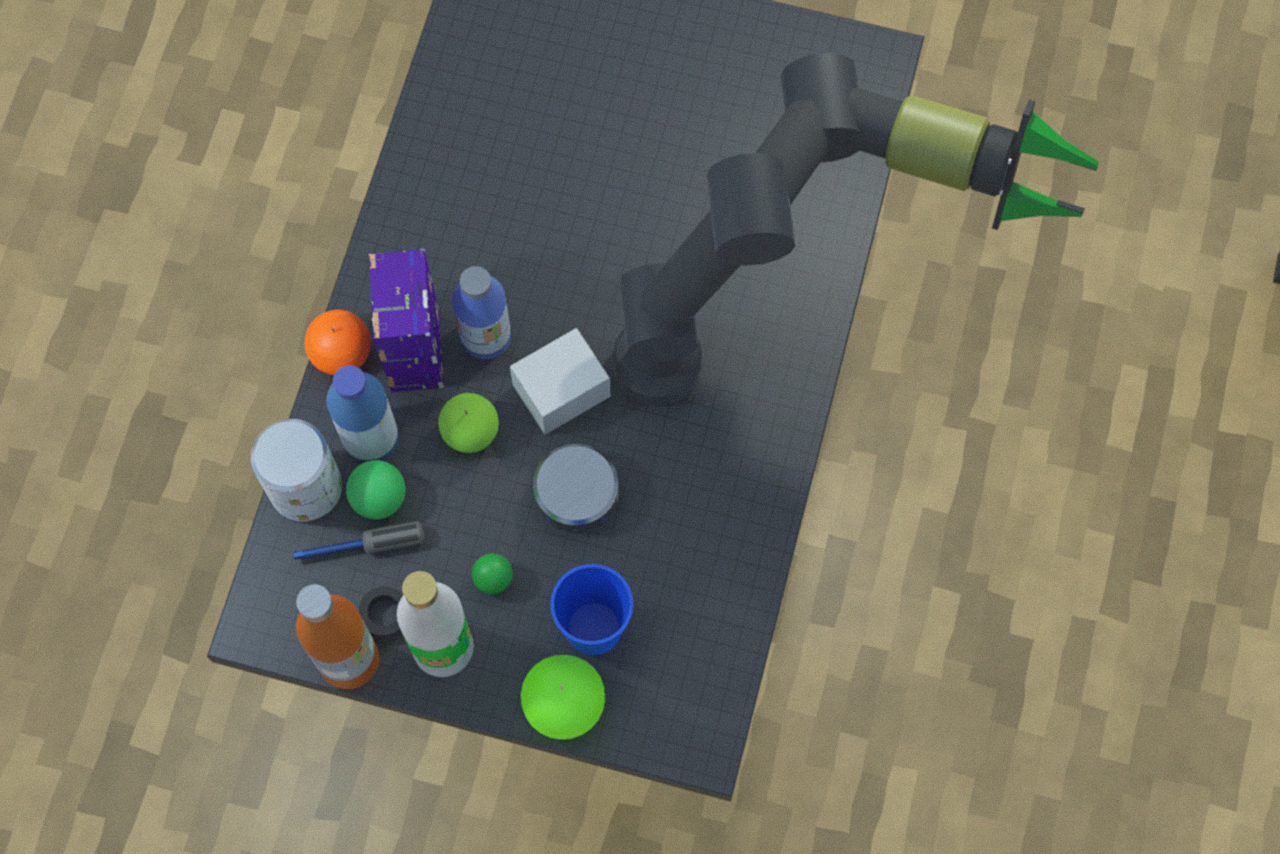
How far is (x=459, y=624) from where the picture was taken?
1.893m

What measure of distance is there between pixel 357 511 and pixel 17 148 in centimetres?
134.3

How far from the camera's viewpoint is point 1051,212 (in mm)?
1837

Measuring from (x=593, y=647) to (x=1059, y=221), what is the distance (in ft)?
4.557

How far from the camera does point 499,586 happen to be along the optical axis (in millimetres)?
2017

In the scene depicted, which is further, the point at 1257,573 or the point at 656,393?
the point at 1257,573

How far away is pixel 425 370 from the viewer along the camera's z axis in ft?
6.771

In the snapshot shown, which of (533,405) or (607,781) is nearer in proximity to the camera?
(533,405)

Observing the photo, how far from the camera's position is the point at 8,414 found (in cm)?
295.7

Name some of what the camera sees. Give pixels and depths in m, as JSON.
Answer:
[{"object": "box", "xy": [560, 381], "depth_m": 2.059}]

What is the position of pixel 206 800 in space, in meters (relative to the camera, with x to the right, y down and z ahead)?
(-0.586, 0.505, 2.777)

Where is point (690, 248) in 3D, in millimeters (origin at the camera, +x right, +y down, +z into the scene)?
(45, -160, 1843)

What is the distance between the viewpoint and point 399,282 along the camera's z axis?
1990mm

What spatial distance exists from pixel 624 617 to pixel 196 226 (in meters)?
1.343

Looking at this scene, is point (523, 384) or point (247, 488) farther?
point (247, 488)

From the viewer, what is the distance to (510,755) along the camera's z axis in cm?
279.7

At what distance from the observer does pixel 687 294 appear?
1888 millimetres

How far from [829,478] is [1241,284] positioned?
685 mm
